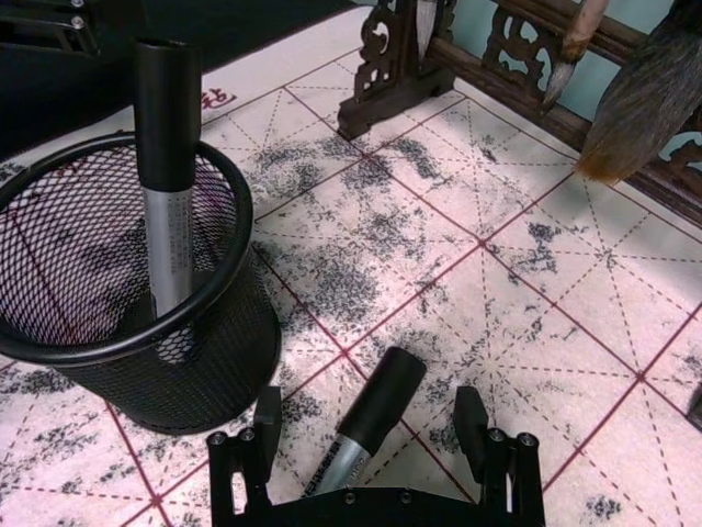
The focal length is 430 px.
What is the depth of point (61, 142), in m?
0.295
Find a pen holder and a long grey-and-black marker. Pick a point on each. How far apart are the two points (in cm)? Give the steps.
Pen holder: pixel (183, 370), depth ≈ 14.2 cm
Long grey-and-black marker: pixel (384, 400), depth ≈ 18.0 cm
Difference across the image ≈ 7.3 cm
Depth difference = 18.0 - 14.2 = 3.8 cm
Straight-line distance = √(difference across the image² + depth difference²) = √(7.3² + 3.8²) = 8.2 cm
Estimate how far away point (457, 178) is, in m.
0.273
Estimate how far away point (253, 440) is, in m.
0.140
